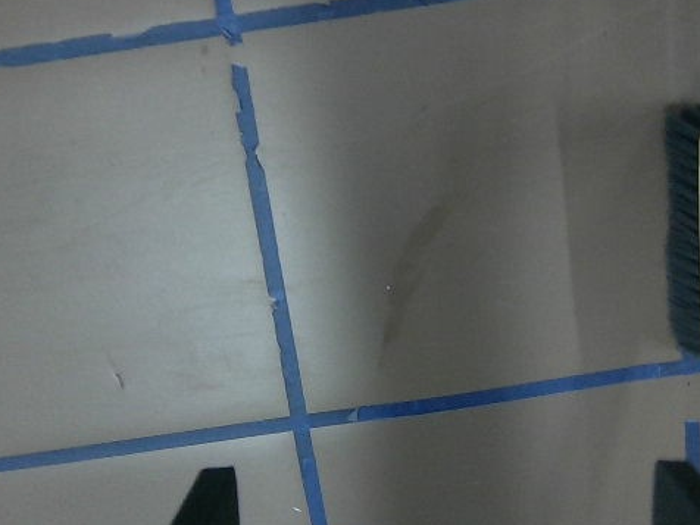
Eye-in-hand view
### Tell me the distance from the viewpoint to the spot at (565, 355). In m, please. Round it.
0.41 metres.

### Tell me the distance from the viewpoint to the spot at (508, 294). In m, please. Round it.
0.40 metres.

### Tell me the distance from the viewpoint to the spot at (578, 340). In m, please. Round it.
0.41 metres.

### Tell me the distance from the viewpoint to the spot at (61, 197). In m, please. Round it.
0.39 metres.

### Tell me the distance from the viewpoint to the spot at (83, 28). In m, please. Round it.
0.37 metres.

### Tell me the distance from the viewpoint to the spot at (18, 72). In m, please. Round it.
0.38 metres.

